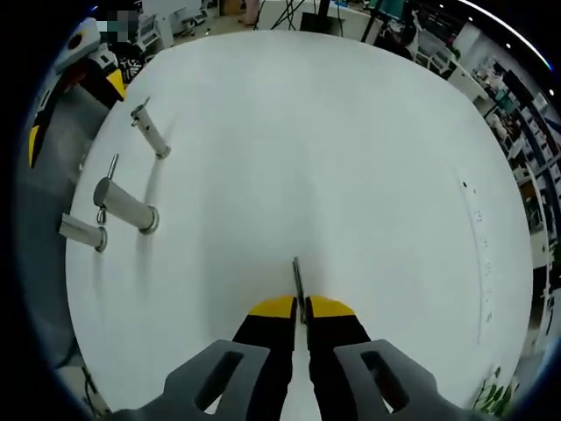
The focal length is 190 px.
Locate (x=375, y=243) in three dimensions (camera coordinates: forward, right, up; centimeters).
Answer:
(14.3, 7.0, -2.4)

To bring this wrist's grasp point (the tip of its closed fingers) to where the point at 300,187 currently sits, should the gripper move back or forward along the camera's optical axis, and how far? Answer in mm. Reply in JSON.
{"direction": "forward", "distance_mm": 26}

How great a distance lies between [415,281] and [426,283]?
0.016 m

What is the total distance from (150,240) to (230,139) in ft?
0.392

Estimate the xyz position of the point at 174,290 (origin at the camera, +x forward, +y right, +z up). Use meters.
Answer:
(0.113, -0.091, -0.059)

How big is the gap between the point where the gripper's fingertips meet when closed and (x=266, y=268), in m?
0.032

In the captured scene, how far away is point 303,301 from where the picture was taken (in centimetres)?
12.1

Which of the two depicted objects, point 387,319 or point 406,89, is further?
point 406,89

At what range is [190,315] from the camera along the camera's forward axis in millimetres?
109

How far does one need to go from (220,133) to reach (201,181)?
2.20 inches

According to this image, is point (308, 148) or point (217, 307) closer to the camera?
point (217, 307)

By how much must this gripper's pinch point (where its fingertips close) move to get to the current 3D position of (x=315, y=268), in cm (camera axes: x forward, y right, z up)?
(0.6, 1.3, 2.2)

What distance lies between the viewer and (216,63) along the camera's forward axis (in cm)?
21.3

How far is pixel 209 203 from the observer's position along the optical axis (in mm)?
139

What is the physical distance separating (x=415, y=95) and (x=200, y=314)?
46.6 centimetres

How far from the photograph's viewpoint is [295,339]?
0.113m

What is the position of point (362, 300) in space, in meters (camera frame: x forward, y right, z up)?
(0.127, 0.055, -0.068)

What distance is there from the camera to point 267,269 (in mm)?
128

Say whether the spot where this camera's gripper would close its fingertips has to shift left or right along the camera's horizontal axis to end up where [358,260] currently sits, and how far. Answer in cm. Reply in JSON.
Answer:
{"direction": "right", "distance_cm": 4.8}

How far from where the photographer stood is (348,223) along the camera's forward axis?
0.480 ft

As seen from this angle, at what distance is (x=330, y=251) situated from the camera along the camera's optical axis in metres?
0.137

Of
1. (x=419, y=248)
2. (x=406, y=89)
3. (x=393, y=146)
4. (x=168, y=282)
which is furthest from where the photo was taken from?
(x=406, y=89)

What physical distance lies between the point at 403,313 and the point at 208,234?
17.8 cm

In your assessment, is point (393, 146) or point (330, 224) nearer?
point (330, 224)

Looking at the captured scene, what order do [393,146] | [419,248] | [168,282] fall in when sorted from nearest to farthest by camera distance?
[168,282], [419,248], [393,146]

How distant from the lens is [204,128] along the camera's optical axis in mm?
163

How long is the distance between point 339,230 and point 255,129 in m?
0.124
